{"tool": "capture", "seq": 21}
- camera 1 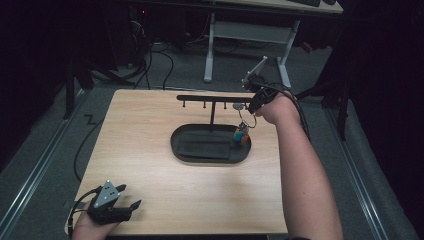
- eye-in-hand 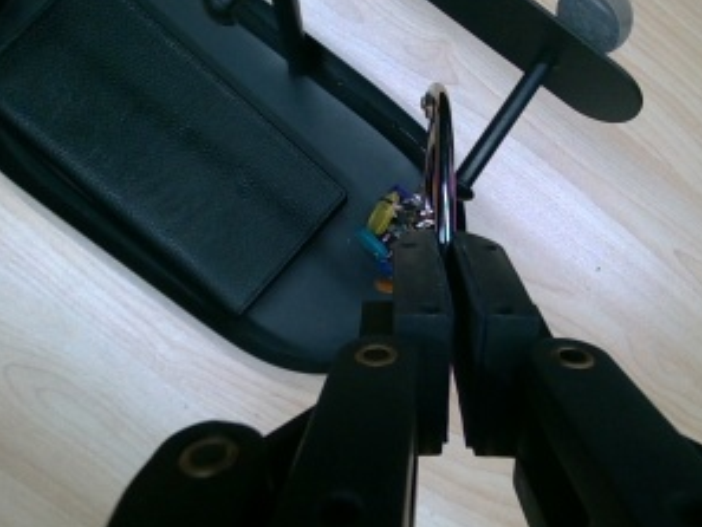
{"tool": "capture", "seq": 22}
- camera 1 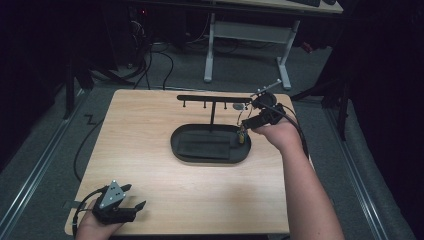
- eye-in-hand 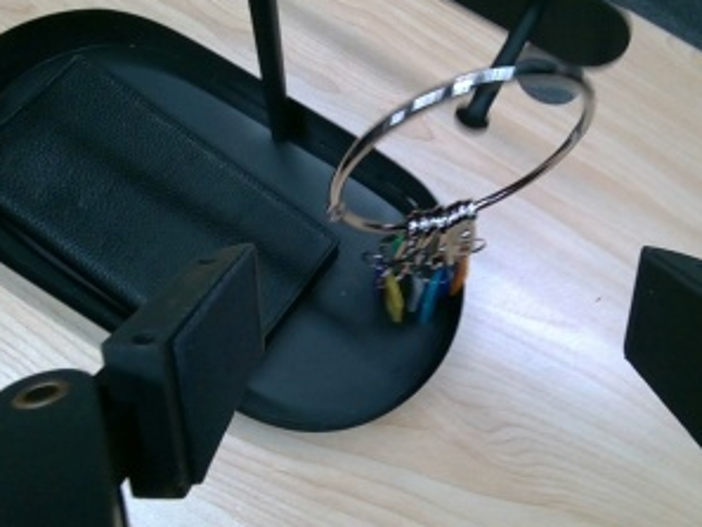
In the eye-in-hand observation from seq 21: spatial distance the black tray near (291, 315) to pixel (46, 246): 143 mm.
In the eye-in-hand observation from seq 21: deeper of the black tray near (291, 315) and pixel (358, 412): The black tray near (291, 315).
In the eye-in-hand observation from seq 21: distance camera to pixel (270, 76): 303 mm.
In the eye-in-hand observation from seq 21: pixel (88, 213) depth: 301 mm.
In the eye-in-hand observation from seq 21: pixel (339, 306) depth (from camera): 303 mm.
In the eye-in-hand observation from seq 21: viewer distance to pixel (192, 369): 305 mm.
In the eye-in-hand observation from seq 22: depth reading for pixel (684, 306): 77 mm.
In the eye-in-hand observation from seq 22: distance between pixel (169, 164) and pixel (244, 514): 190 mm.
